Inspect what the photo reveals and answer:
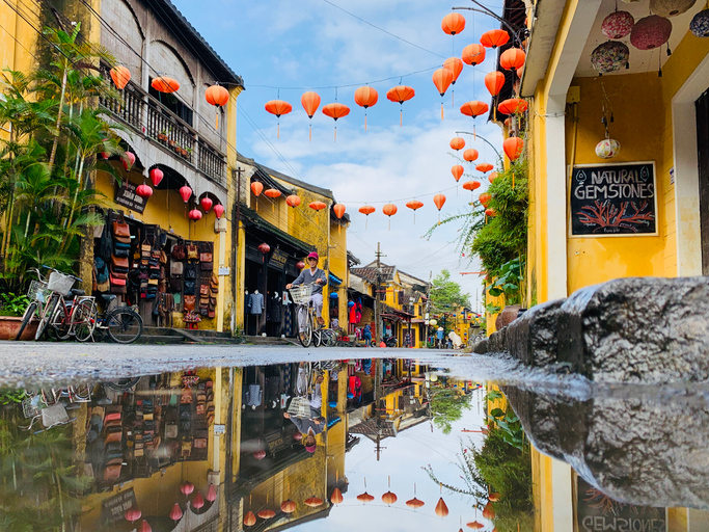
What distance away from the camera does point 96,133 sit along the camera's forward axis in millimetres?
8767

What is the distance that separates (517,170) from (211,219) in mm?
9493

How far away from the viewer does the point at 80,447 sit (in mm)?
1030

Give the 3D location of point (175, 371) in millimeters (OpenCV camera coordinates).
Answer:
(-1027, 606, 3211)

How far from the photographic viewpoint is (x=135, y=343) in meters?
8.93

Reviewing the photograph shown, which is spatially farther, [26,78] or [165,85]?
[165,85]

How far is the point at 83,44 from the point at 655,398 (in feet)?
34.4

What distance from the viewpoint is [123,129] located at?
32.0ft

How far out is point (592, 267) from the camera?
20.4 feet

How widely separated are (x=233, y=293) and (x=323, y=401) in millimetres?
13127

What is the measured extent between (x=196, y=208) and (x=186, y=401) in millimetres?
13216

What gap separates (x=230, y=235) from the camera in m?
15.2

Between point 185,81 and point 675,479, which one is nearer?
point 675,479

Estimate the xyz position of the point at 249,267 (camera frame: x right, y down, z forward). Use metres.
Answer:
(-3.46, 0.05, 18.48)

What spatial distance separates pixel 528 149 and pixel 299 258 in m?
15.0

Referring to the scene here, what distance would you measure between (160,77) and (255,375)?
1005 cm

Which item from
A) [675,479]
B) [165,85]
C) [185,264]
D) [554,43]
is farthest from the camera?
[185,264]

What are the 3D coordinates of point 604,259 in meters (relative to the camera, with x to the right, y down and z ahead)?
(2.73, -0.07, 6.21)

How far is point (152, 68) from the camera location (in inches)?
467

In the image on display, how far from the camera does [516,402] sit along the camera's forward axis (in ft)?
6.34

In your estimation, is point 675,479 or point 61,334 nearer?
point 675,479

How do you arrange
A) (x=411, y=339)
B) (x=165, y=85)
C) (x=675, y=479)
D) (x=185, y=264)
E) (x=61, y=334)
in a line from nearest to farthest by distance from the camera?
(x=675, y=479)
(x=61, y=334)
(x=165, y=85)
(x=185, y=264)
(x=411, y=339)

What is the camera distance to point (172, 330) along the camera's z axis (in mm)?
11968
